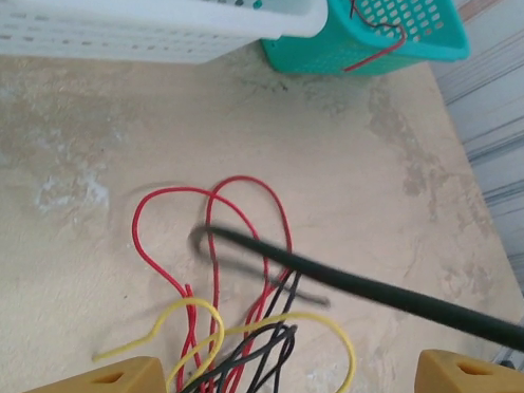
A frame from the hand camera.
Input: how to center the jaws on the white basket at (x=171, y=16)? left or right, up or down, how much
Measure in centimetres. Count right and down as positive.
Output: -5.5, -7.4
Input: fingertips to the white basket at (x=171, y=16), forward component along the tool axis only in centimetres?
Output: 14.6
